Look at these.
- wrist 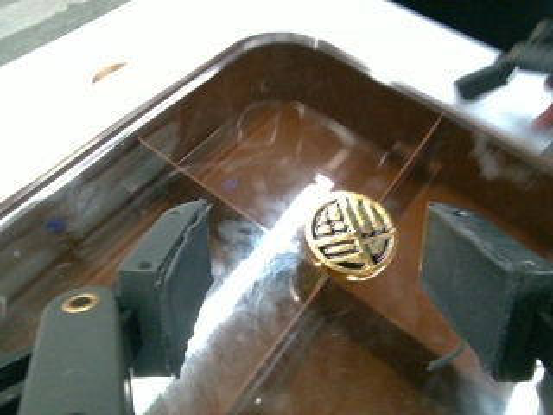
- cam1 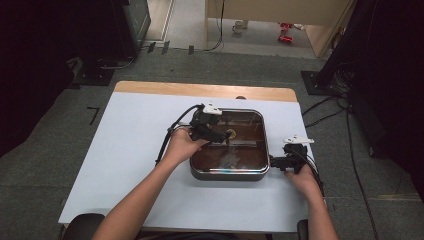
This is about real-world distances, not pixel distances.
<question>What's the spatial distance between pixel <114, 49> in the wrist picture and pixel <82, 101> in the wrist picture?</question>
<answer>71 millimetres</answer>
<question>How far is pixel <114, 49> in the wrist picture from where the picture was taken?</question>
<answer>336 millimetres</answer>
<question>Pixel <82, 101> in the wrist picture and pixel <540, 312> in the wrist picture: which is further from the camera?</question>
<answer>Pixel <82, 101> in the wrist picture</answer>
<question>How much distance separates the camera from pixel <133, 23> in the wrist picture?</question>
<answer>355 millimetres</answer>
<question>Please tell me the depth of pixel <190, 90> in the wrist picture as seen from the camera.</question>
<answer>214 millimetres</answer>
